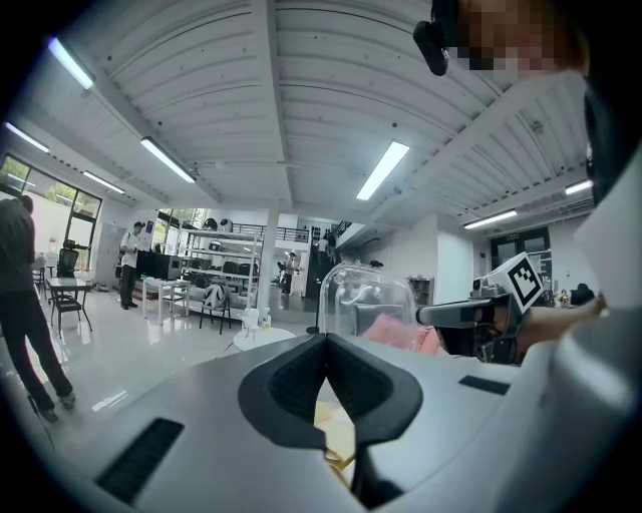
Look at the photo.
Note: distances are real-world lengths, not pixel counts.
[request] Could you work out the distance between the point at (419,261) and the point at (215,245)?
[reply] 15 ft
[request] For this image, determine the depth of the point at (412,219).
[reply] About 12 ft.
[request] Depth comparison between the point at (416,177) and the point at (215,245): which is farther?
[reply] the point at (215,245)
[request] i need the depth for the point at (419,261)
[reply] It's roughly 11 ft from the lens.
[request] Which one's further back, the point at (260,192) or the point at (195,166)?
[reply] The point at (260,192), by depth.
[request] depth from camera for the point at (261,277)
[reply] Maybe 11 ft.
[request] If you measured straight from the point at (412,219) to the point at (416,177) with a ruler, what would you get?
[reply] I get 6 ft.
